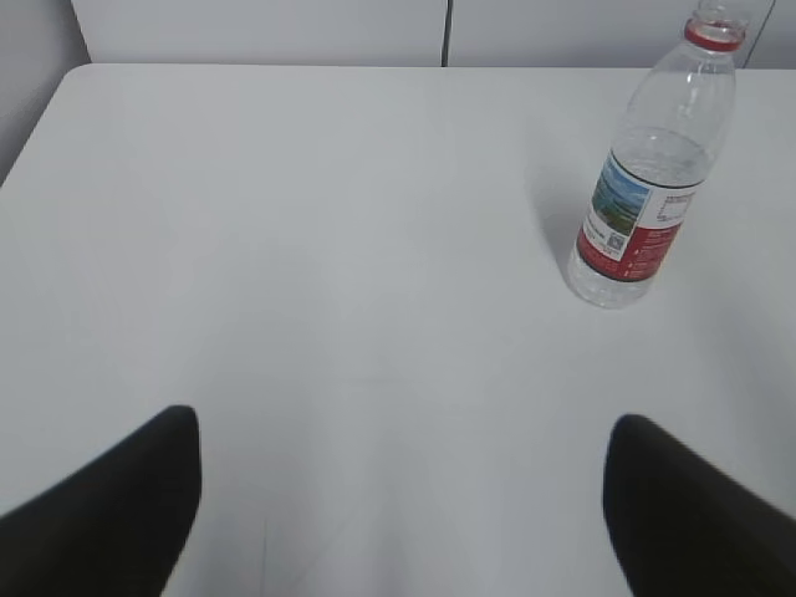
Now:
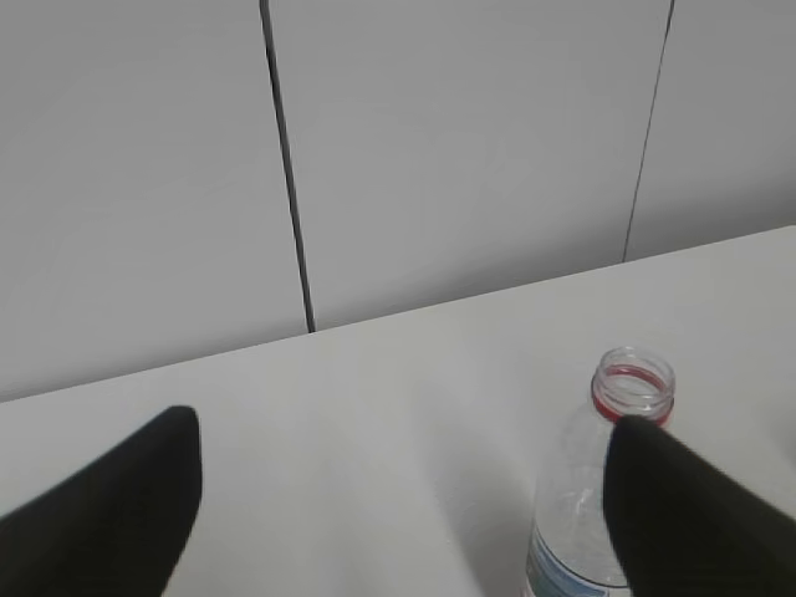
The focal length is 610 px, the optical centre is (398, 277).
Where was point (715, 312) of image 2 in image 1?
out of view
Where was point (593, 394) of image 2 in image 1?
[687, 31]
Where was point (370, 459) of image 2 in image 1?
[478, 155]
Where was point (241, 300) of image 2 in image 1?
[393, 22]
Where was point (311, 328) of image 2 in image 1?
[444, 64]
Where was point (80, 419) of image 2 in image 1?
[258, 88]
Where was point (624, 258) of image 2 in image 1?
[746, 66]
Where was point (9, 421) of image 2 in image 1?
[204, 78]
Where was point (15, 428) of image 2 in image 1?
[210, 83]
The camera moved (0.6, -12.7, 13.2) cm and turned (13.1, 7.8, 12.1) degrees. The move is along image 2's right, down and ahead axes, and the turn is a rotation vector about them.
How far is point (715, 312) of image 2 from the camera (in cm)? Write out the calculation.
In image 1: out of view, so can't triangulate
Estimated depth ≈ 60.9 cm
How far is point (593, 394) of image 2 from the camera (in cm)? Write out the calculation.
In image 1: (687, 31)
Lens distortion: small
Without the rotation = (687, 31) rotated by (-13.1, -7.8, -12.1) degrees = (539, 149)
Disparity in y = 149 - 394 = -245 px
Pixels from centre = 149 - 277 = -128 px
Depth = (focal length × move down - pixels from centre × move ahead) / disparity = (610 × (-12.7) - (-128) × 13.2) / (-245) = (-7747 - (-1689.6)) / (-245) = -6057.4 / (-245) = 24.7 cm
